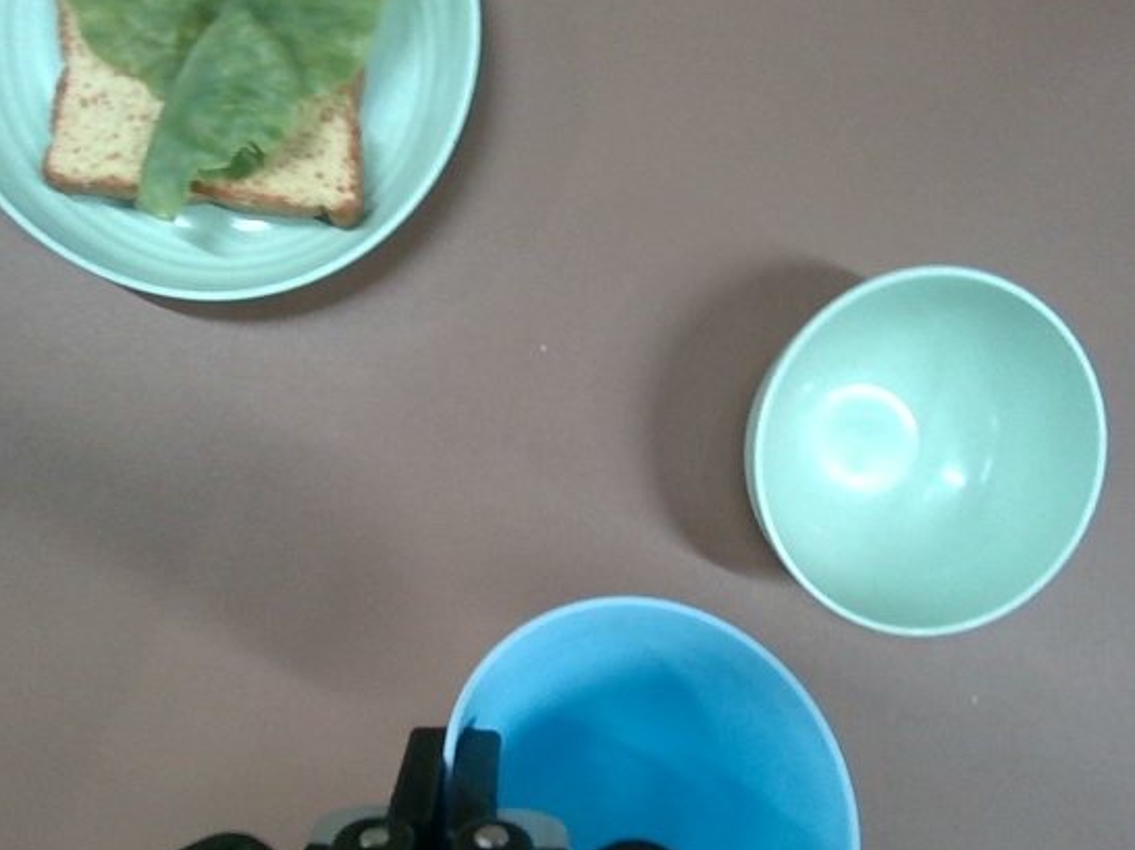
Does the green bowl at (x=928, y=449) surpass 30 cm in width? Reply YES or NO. NO
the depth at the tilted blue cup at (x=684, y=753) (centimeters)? around 18.4 cm
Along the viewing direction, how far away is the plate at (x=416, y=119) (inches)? around 12.3 in
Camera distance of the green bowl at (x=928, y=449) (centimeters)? around 33.9 cm
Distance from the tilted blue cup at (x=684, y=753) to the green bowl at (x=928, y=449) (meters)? around 0.222 m
